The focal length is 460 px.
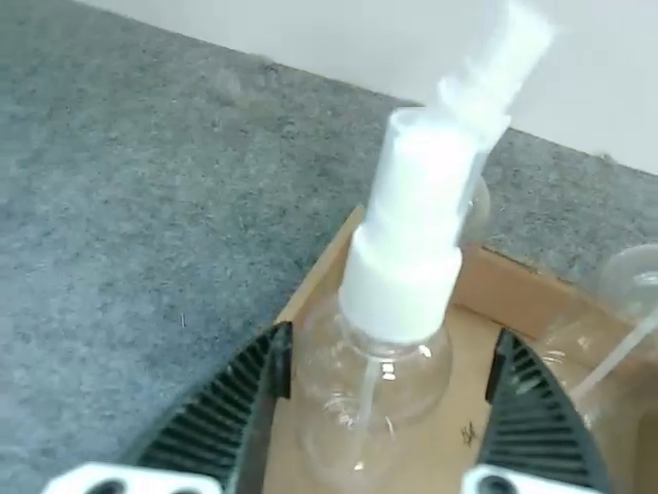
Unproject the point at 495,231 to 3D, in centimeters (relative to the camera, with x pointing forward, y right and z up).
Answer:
(25.8, 8.5, 0.9)

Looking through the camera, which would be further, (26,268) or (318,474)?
(26,268)

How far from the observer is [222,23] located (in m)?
0.33

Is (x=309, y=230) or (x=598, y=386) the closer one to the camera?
(x=598, y=386)

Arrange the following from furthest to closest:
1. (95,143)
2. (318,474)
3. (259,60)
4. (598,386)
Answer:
(259,60), (95,143), (598,386), (318,474)

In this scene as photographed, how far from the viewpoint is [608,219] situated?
0.27 meters

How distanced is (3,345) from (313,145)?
19.0cm

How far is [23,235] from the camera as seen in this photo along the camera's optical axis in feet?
0.78

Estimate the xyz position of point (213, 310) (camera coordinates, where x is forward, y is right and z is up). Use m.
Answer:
(0.220, -0.061, -0.030)

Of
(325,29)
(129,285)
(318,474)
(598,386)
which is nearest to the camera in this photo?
(318,474)

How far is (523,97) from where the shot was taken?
291mm

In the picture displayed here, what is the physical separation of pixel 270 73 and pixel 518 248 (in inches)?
8.23

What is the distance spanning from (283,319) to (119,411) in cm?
8.1

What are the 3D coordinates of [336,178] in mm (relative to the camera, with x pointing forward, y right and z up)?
(276, -3, 41)

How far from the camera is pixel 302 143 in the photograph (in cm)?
29.1

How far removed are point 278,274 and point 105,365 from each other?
8.6 cm

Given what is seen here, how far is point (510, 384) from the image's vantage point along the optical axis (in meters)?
0.10

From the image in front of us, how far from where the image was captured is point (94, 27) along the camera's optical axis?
0.35 m

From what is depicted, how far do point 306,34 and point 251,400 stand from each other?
282 mm

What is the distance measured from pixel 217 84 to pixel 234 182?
94mm

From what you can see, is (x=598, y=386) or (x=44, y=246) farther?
(x=44, y=246)

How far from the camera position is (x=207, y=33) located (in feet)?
1.14

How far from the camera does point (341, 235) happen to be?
20.1 cm
